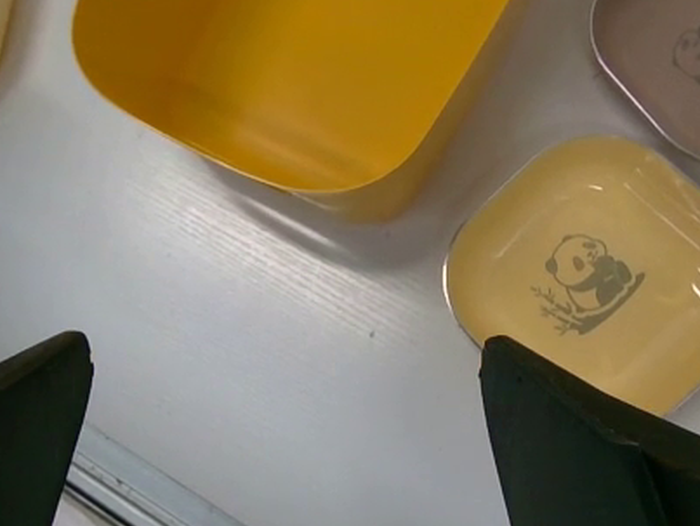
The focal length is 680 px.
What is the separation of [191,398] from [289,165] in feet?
0.524

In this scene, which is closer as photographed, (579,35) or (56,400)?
(56,400)

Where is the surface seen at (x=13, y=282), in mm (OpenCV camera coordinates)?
(-232, 13, 455)

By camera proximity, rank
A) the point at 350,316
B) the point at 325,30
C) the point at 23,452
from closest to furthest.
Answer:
the point at 23,452
the point at 350,316
the point at 325,30

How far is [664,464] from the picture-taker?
7.9 centimetres

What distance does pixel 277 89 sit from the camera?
44.9 centimetres

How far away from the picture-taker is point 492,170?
0.421 meters

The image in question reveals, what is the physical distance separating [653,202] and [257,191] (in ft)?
0.773

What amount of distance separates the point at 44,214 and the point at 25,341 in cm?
8.8

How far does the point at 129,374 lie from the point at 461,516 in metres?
0.220

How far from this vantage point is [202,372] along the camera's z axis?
424mm

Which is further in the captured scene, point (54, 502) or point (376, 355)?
point (376, 355)

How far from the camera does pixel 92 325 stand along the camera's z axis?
0.440 m

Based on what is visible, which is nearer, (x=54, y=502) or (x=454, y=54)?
(x=54, y=502)

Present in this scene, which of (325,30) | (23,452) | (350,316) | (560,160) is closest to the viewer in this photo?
(23,452)

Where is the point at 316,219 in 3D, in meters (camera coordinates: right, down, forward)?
(-0.021, -0.027, 0.431)

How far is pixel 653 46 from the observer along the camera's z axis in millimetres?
420

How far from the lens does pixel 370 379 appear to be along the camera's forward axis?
40.8 cm

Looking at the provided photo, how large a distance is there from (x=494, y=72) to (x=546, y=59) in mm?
32

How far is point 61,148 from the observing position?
0.468 m

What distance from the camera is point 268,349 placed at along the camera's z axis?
42.0 cm

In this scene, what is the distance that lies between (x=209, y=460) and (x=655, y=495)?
370 mm

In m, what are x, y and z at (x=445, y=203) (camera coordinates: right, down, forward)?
(0.058, -0.036, 0.422)
